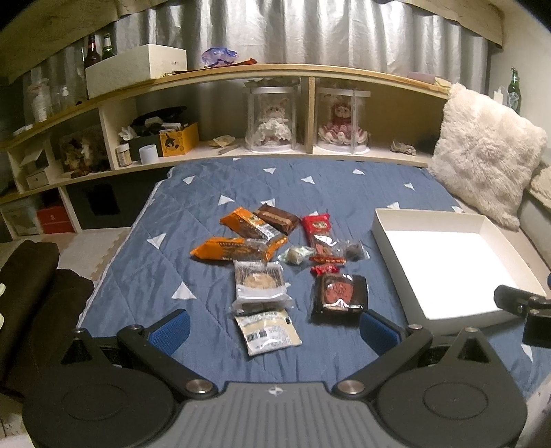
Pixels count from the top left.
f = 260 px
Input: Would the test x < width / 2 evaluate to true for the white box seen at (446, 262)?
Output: No.
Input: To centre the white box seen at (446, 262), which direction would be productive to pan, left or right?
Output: Right.
